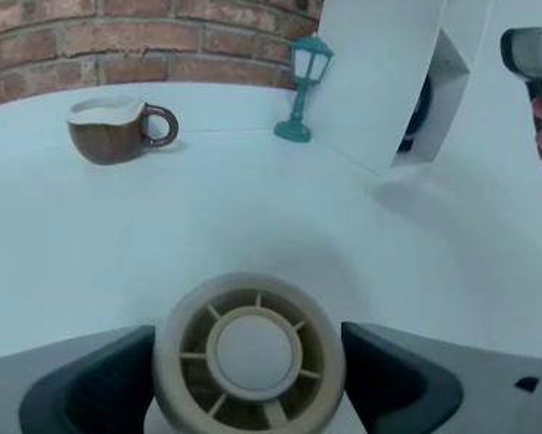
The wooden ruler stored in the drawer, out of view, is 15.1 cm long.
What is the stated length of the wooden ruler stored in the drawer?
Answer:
The wooden ruler is 15.1 cm long.
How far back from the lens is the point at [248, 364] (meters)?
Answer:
Roughly 0.071 m
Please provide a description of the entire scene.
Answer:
A gripper with dark fingertips is positioned around a round beige object with spokes, above a white surface. Farther back stand a brown and white mug and a small teal lamp-post ornament, with a brick wall behind them. A white structure with an opening is on the right, and part of a dark-and-grey object is visible at the right edge.
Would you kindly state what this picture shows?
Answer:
The picture shows a gripper at a round, spoked beige object over a white surface, with a mug and a miniature lamp post in the background.
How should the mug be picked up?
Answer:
Grasp its handle and keep it upright.
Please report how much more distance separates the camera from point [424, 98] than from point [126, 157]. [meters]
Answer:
Roughly 0.157 m
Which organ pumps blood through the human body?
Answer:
The heart
